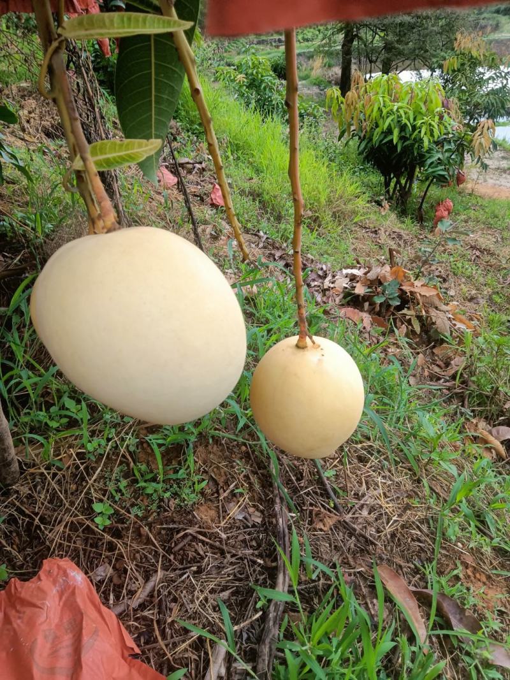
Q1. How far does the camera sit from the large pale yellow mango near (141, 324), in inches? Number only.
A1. 15.0

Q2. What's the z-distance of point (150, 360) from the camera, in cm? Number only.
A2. 38.8

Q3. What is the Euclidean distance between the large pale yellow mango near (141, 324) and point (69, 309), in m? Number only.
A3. 0.044

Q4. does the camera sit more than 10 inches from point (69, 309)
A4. yep

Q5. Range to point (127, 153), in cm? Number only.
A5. 39.8

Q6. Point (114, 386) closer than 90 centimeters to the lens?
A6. yep

